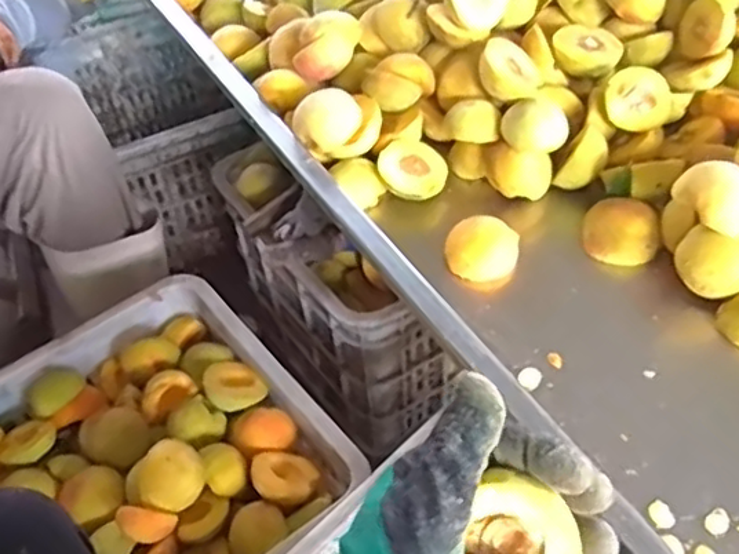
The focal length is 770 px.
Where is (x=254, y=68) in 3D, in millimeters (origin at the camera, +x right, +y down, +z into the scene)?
(-127, -230, 849)

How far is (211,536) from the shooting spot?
2.290 ft

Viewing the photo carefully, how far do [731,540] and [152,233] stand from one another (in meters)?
0.716

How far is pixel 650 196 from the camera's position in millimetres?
668

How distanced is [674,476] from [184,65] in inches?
45.09

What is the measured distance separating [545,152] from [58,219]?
0.550m

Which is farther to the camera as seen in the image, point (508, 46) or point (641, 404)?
point (508, 46)

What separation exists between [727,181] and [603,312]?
13.6cm

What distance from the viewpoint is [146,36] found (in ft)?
4.371

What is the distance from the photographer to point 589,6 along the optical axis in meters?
0.779

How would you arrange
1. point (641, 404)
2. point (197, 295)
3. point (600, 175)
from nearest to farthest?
point (641, 404) → point (600, 175) → point (197, 295)

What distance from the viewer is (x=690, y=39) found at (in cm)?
74.3

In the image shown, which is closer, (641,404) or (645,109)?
(641,404)

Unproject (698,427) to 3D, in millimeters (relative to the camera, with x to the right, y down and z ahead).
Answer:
(234, 107, 548)

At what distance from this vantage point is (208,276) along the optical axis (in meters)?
1.293

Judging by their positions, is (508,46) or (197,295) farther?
(197,295)

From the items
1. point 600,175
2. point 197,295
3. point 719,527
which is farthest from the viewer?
point 197,295

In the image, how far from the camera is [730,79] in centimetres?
74.8

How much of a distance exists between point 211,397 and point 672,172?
0.483 metres

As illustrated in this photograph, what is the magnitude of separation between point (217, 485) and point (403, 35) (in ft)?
1.561

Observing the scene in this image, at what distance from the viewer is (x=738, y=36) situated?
744 mm

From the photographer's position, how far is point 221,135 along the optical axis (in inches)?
44.79

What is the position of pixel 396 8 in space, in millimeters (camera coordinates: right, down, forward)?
(27, -269, 775)
